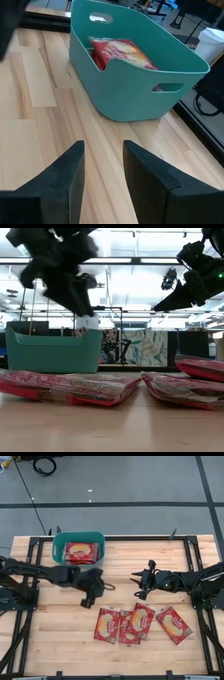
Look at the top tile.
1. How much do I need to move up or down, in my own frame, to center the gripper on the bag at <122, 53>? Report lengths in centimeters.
up by 2.6 centimetres
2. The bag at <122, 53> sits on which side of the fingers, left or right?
right
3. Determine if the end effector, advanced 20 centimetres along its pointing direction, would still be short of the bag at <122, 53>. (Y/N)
Y
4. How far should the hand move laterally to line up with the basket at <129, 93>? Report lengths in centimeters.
right by 5.2 centimetres
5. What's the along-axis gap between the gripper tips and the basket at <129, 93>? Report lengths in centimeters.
19.7 centimetres
